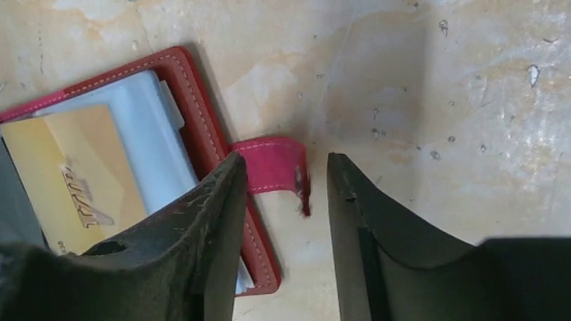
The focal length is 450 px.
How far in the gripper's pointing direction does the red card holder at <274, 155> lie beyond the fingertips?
Approximately 0.008 m

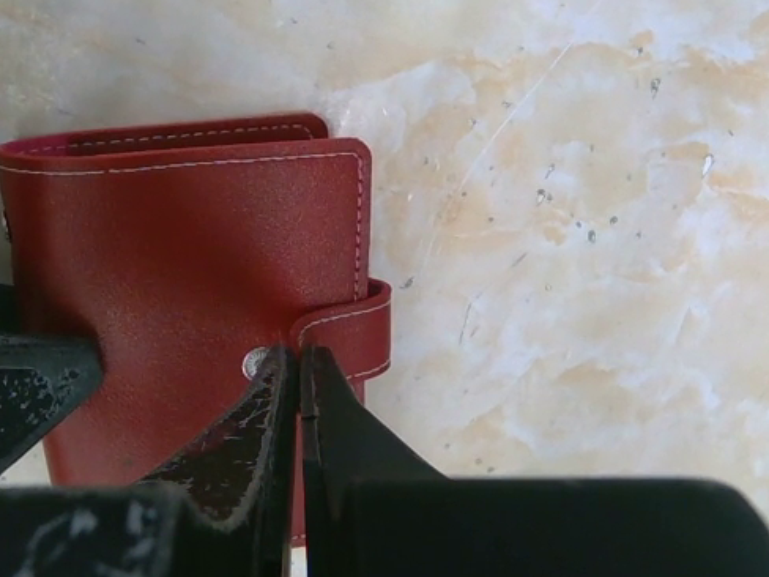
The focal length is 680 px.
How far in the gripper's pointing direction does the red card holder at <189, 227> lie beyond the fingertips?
Approximately 0.016 m

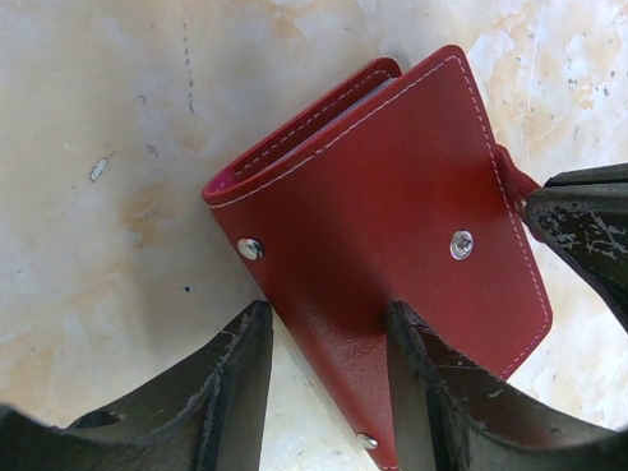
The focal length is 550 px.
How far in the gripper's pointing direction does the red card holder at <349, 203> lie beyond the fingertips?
Approximately 0.015 m

